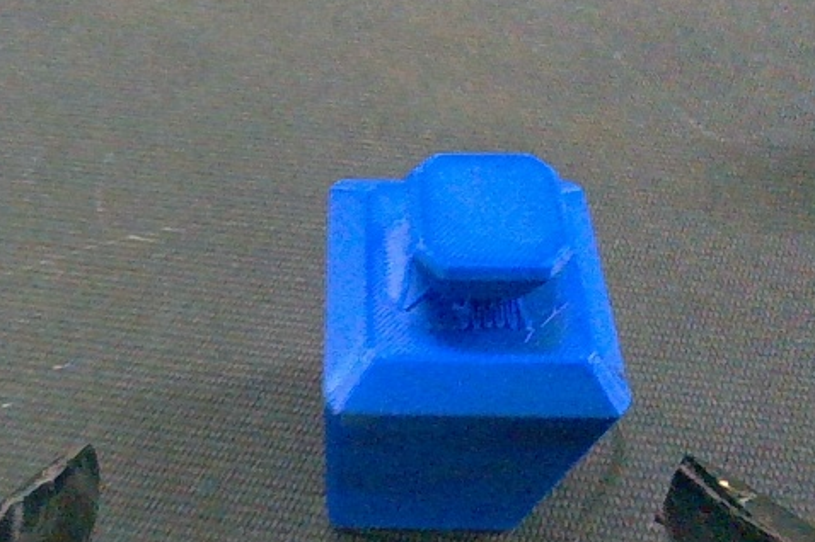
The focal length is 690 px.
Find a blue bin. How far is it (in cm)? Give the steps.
Position in the image: (474, 370)
Opposite edges: (326, 342), (618, 342)
Apparent size = 618 - 326 = 292 px
True size ≈ 4.3 cm
Distance from the camera = focal length × true size / apparent size = 690 × 4.3 / 292 = 10.2 cm
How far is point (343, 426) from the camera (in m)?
0.106
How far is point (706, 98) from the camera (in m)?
0.248
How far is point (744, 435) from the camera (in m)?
0.175
